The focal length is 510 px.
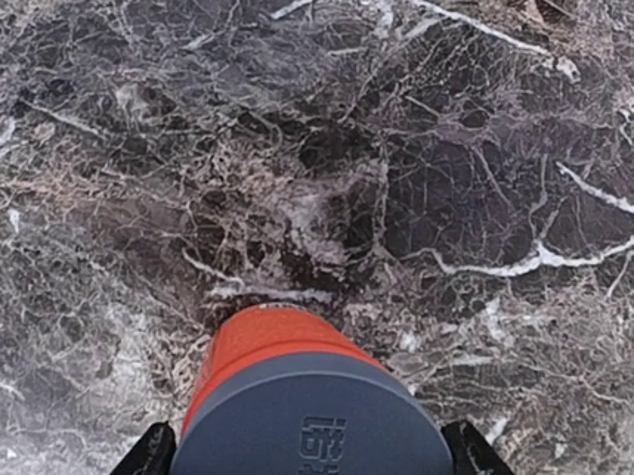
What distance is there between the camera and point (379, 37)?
0.212 m

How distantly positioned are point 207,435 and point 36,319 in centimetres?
12.8

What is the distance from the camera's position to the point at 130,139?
0.185 m

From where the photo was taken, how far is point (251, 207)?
0.195 meters

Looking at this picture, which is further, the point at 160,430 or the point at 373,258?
the point at 373,258

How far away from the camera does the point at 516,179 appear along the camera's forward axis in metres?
0.226

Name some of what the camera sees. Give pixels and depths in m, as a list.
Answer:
- bottle (311, 458): 0.083 m

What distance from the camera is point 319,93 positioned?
20.4cm

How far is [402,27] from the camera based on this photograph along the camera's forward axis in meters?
0.215

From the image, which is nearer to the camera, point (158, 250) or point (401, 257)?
point (158, 250)

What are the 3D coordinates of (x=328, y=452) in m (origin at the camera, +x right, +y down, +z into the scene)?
(0.002, 0.038, 0.083)

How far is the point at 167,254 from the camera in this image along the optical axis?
187 millimetres

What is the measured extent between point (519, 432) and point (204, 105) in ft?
0.682

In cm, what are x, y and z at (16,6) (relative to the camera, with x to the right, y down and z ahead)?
(-12.8, -9.6, 17.3)

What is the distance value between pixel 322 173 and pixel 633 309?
0.625 feet

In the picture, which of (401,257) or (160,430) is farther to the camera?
(401,257)

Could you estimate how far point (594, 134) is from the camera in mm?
240

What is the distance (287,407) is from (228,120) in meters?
0.138
